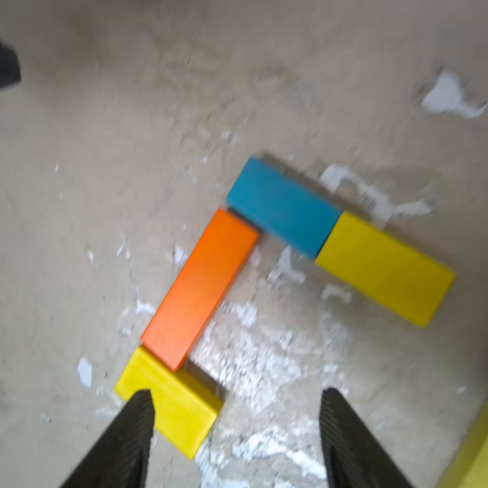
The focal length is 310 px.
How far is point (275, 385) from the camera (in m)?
0.182
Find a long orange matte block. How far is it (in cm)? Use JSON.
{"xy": [200, 289], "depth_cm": 18.3}
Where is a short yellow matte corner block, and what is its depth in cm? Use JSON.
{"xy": [171, 399], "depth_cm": 18.0}
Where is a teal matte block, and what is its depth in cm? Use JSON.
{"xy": [283, 207], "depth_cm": 17.5}
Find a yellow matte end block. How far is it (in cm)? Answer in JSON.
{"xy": [384, 267], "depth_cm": 16.0}
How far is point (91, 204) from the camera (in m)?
0.222
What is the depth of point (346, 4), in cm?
19.2
